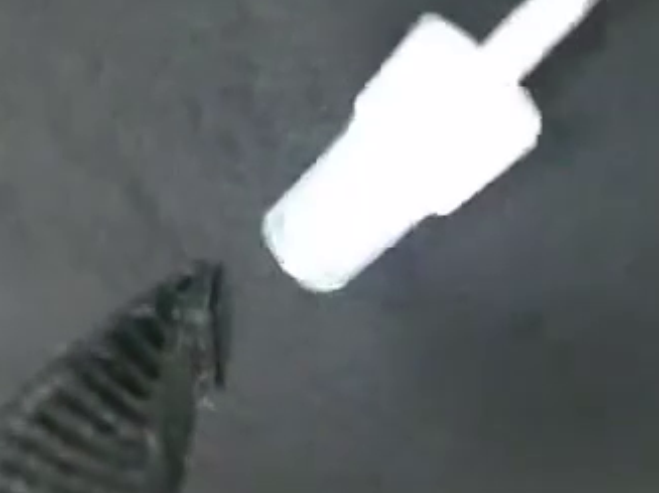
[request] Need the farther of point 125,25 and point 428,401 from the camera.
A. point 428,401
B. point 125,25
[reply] A
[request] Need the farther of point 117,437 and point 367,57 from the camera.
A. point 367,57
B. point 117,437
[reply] A
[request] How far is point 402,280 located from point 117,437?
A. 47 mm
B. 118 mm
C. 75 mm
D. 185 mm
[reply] C
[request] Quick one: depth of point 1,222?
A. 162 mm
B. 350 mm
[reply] A
